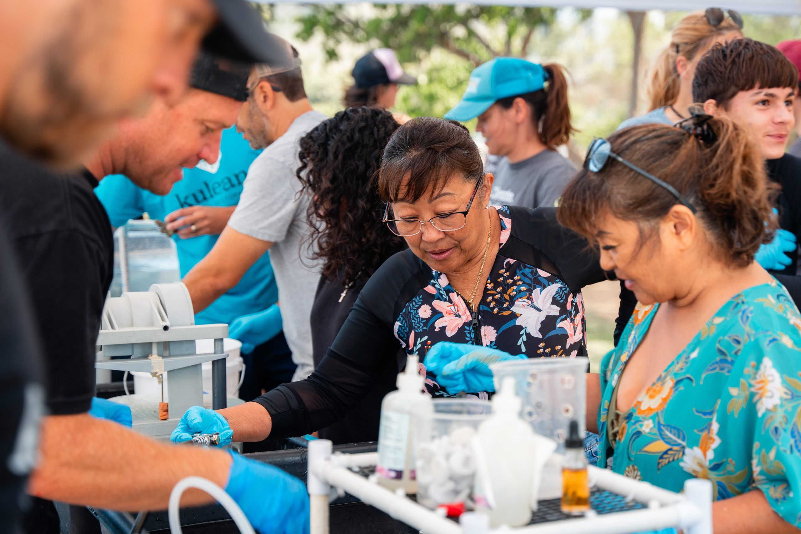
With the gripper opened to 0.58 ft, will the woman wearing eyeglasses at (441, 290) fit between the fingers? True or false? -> false
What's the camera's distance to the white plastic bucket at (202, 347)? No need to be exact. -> 7 ft
